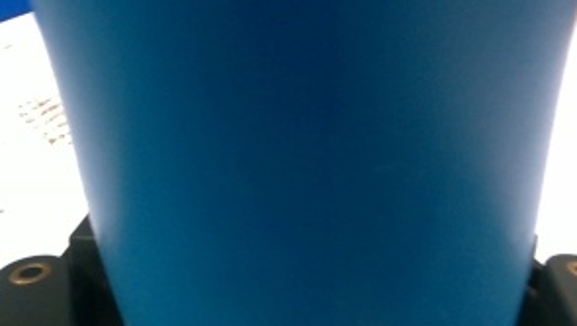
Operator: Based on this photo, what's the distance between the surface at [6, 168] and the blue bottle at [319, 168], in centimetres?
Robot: Roughly 20.9cm.
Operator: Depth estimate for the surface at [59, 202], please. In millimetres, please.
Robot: Close to 175mm.
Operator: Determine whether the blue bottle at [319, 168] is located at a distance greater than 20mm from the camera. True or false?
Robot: True
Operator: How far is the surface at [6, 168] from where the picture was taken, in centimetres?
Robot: The camera is 19.5cm from the surface at [6, 168].
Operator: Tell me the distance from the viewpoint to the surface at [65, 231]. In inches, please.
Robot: That's 6.3in.
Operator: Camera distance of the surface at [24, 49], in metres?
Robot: It's about 0.318m away.
